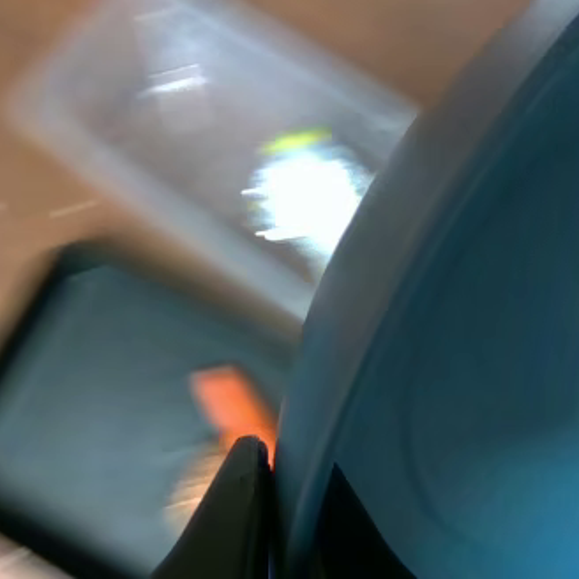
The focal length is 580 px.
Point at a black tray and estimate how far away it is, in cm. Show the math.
Location: (101, 421)
Edge pixels: (28, 547), (188, 291)
Apparent size = sqrt((188 - 28)**2 + (547 - 291)**2) = 302 px
True size ~ 19.8 cm
Distance from the camera = focal length * true size / apparent size = 580 * 19.8 / 302 = 38.0 cm
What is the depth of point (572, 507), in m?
0.126
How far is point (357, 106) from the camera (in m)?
0.462
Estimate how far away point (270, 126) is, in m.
0.454
